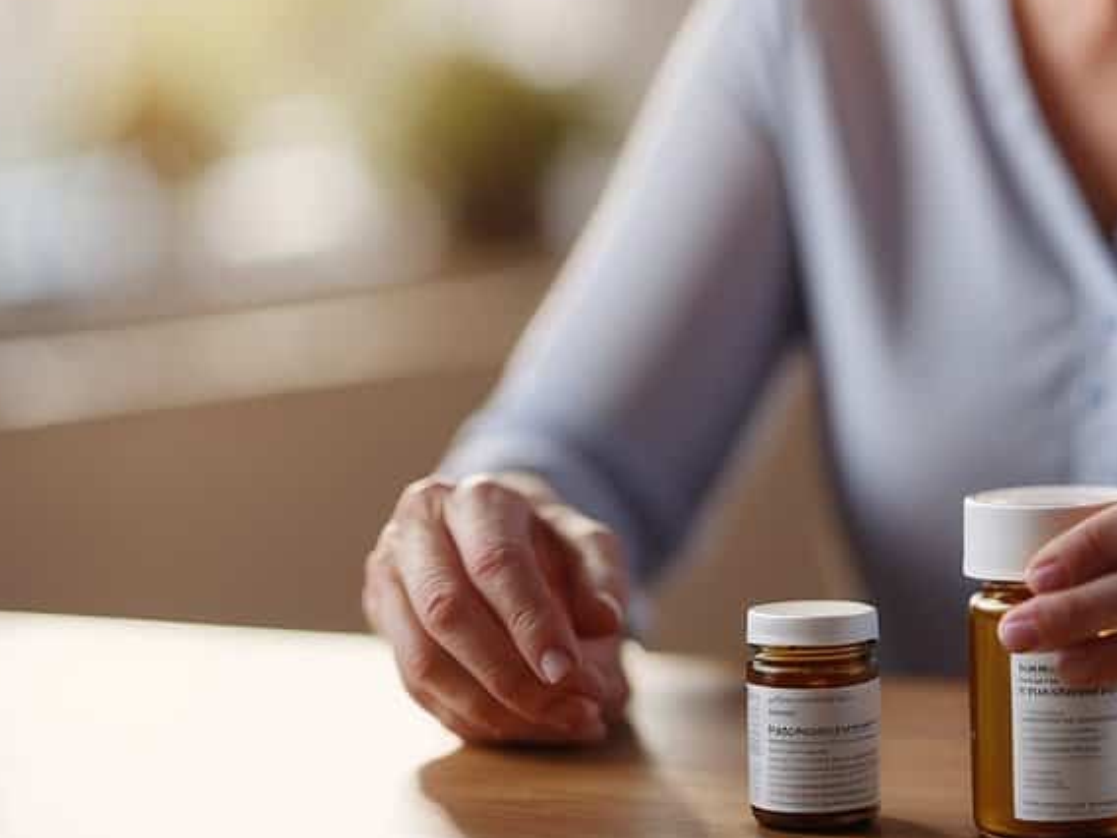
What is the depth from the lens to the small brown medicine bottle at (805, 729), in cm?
96.7
